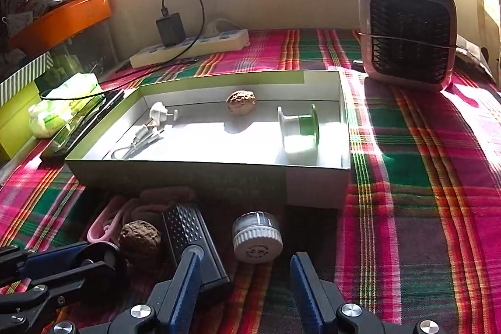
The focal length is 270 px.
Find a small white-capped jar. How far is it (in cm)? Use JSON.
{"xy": [256, 237], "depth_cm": 13.7}
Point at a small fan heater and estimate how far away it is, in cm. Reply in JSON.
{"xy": [408, 33], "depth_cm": 21.3}
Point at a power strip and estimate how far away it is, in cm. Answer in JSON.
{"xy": [191, 47], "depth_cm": 45.9}
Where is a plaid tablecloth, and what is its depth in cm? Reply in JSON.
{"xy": [463, 204], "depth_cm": 14.8}
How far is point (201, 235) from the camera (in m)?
0.15
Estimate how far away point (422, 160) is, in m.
0.18
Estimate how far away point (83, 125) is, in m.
0.33
